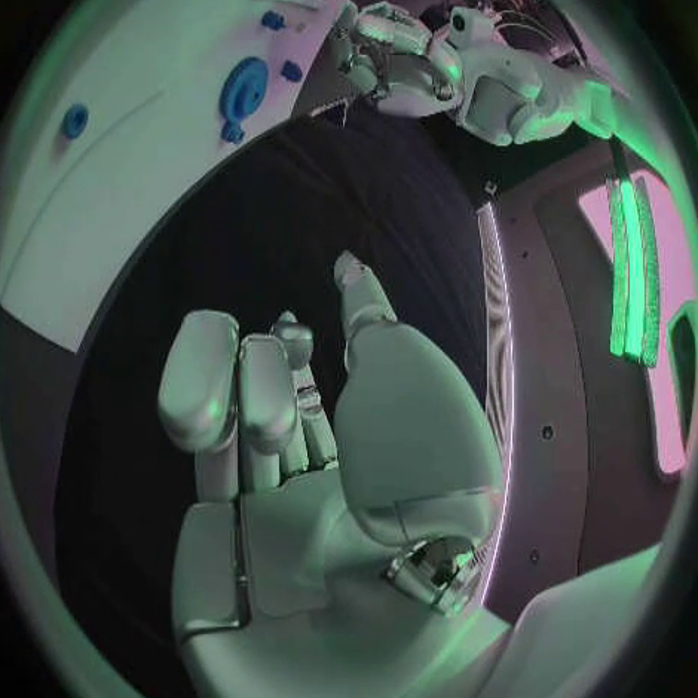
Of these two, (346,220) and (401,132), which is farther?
(401,132)

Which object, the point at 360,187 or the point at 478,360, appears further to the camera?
the point at 478,360

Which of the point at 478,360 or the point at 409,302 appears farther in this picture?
the point at 478,360

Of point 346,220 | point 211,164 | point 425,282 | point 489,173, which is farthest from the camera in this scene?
point 489,173

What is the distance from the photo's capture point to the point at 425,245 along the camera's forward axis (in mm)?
1100

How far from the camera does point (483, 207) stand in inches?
82.28

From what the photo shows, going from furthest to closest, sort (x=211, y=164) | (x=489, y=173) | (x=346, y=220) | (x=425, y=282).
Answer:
(x=489, y=173)
(x=425, y=282)
(x=346, y=220)
(x=211, y=164)

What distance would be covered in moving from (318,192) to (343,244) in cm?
19.7

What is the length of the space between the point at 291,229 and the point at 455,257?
127.5cm

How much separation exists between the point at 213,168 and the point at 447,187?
2.138 metres

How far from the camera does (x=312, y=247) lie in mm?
637

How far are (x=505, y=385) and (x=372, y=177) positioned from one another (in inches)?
63.59

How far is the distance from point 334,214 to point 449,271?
91.1 cm

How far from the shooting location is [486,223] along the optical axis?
1973 mm

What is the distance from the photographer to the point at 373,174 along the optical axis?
914mm

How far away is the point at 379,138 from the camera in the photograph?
1032 mm

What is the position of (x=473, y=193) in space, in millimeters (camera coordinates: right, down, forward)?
(1662, -1654, 2056)

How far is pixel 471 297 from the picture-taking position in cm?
140.5

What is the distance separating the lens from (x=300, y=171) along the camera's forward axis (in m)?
0.634

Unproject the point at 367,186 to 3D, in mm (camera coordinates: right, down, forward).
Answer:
(96, -646, 863)

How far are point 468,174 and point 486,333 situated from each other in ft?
5.754

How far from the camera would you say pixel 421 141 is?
1.466m

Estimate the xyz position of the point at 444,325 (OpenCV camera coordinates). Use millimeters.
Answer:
(564, -109, 1095)
